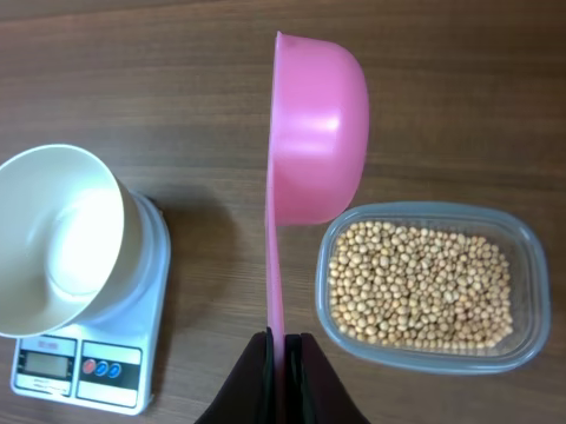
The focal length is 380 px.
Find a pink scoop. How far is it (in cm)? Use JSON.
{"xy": [318, 107], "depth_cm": 11.6}
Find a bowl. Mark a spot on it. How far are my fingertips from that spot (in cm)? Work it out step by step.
Where the fingertips would meet: at (284, 351), depth ≈ 9.5 cm
Bowl: at (434, 216), depth ≈ 29.3 cm
Forward = object depth - fingertip depth = 29.3 - 9.5 = 19.8 cm
Right of the fingertips ≈ 11.5 cm
Down from the fingertips ≈ -3.1 cm
Total distance = sqrt(forward^2 + right^2 + down^2) = sqrt(19.8^2 + 11.5^2 + (-3.1)^2) = 23.1 cm
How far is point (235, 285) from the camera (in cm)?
38.0
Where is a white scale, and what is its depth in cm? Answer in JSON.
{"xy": [83, 365], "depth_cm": 37.0}
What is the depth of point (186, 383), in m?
0.364
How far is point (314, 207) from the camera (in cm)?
12.8
